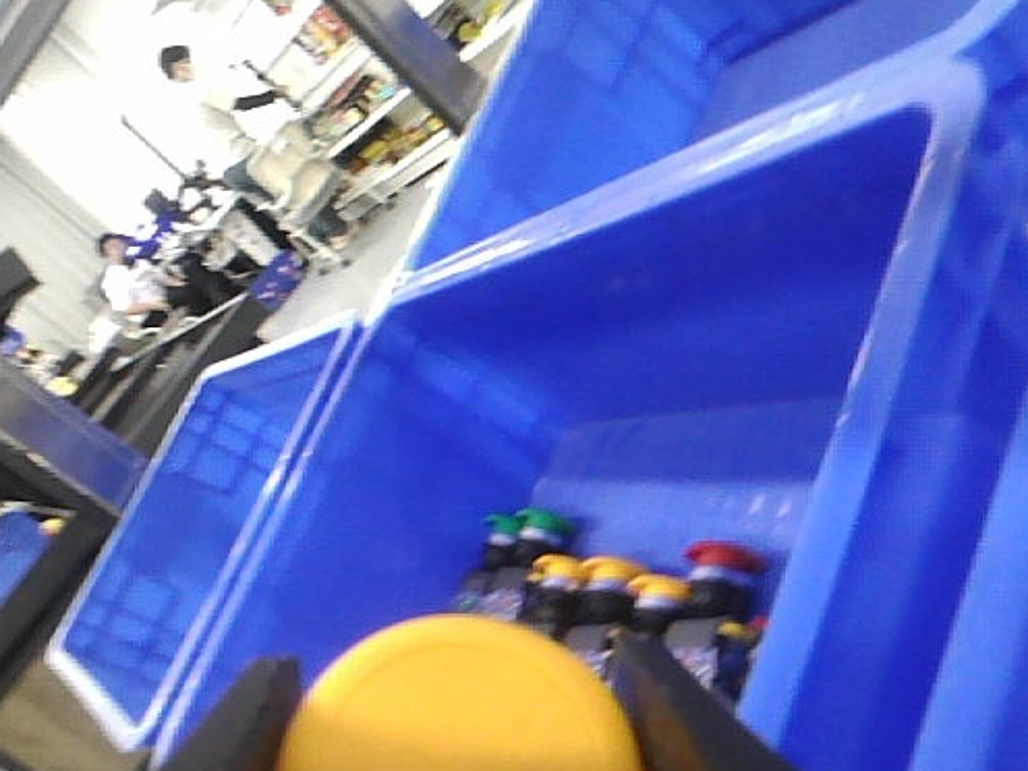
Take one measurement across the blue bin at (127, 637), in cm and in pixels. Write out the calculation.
True size ~ 32.4 cm
Opposite edges: (91, 707), (280, 343)
Size in pixels = sqrt((280 - 91)**2 + (707 - 343)**2) = 410 px
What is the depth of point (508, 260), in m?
0.53
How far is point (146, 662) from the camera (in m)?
1.00
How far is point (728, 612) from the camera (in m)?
0.48
